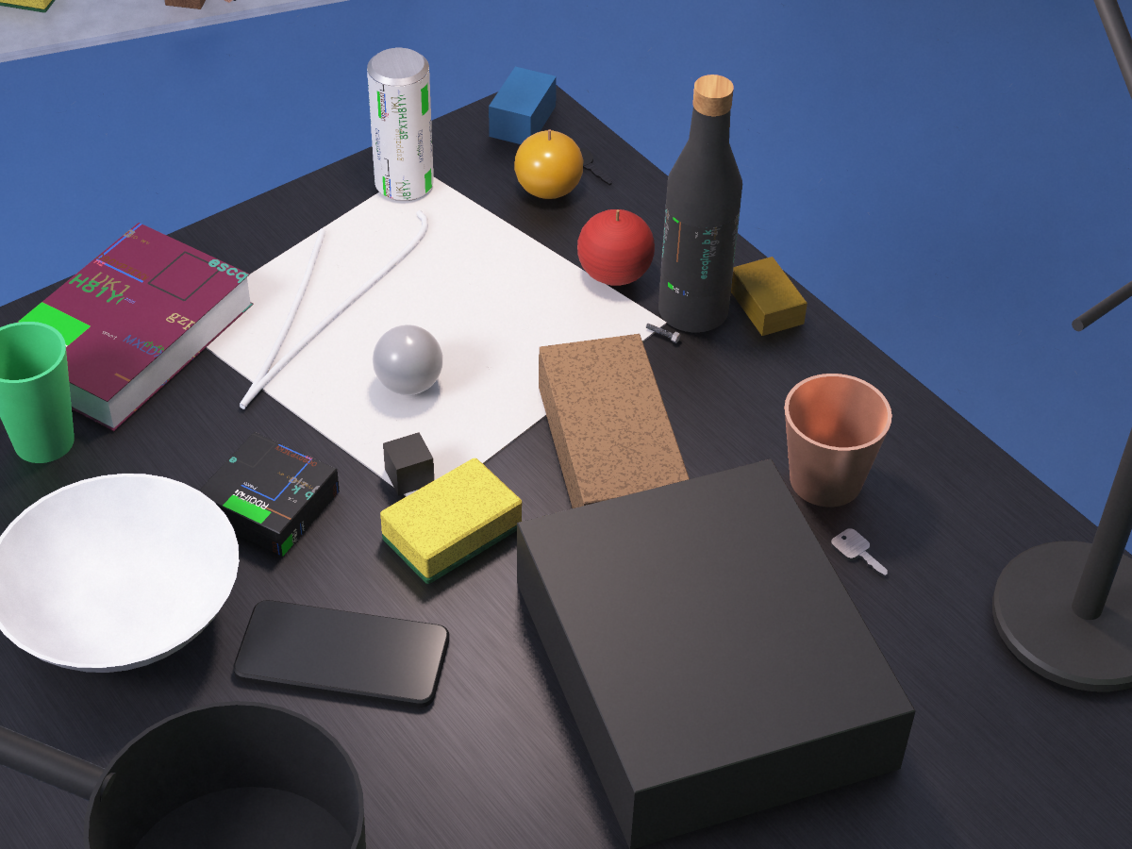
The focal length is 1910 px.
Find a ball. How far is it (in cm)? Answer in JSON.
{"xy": [407, 359], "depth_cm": 151.0}
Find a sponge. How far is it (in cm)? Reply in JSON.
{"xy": [451, 520], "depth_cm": 142.0}
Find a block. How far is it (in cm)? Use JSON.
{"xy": [522, 105], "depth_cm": 176.6}
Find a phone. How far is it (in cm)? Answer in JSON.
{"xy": [342, 653], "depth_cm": 136.3}
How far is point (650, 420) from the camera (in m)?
1.471
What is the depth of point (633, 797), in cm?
122.2
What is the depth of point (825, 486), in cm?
145.6
